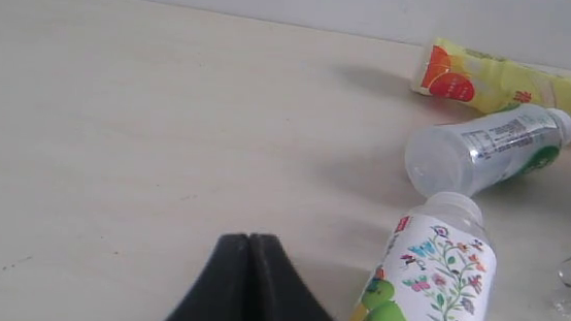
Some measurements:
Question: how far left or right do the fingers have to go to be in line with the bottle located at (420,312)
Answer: For the bottle located at (420,312): 83 millimeters right.

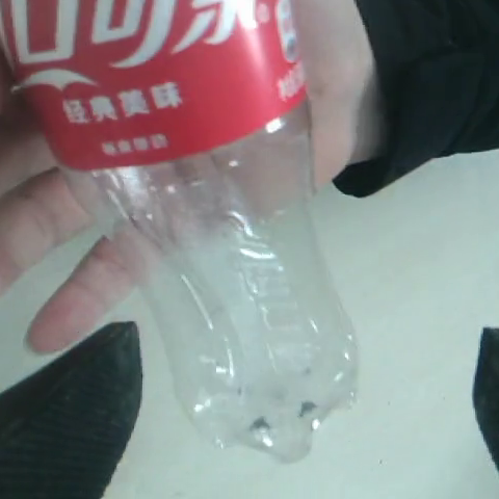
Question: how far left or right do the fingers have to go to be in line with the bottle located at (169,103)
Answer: For the bottle located at (169,103): 27 millimeters left.

